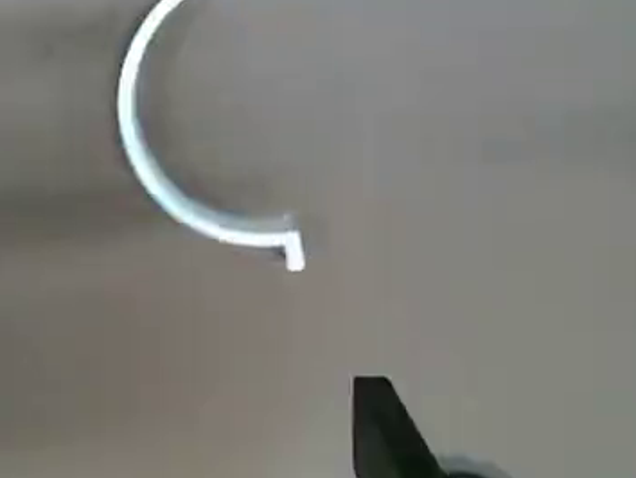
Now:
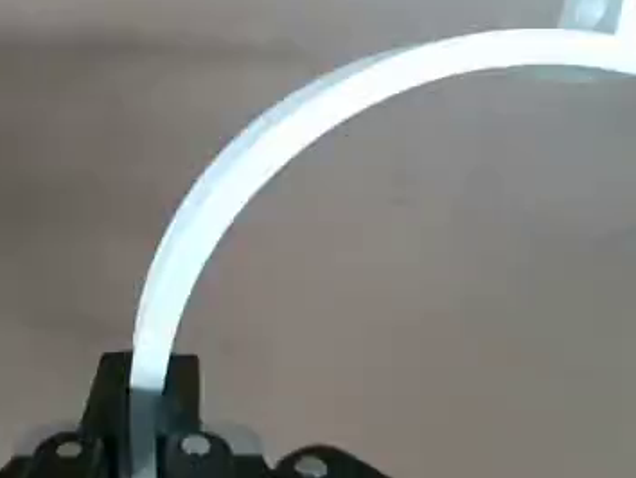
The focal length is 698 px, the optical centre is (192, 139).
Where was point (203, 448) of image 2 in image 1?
on the gripper
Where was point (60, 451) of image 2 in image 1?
on the gripper
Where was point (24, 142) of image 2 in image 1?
out of view
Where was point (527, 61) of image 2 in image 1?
moved
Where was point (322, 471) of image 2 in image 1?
on the gripper
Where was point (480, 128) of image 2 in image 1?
out of view
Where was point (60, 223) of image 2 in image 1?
out of view
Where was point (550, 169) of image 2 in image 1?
out of view
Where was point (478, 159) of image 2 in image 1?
out of view
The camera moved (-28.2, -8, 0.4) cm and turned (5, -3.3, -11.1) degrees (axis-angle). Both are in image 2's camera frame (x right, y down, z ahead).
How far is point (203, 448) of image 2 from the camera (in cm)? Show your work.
Match in image 1: it moves with the camera, so can't triangulate
Depth by eye ≈ 10.7 cm
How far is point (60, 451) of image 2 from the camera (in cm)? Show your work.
Match in image 1: it moves with the camera, so can't triangulate
Depth by eye ≈ 10.7 cm
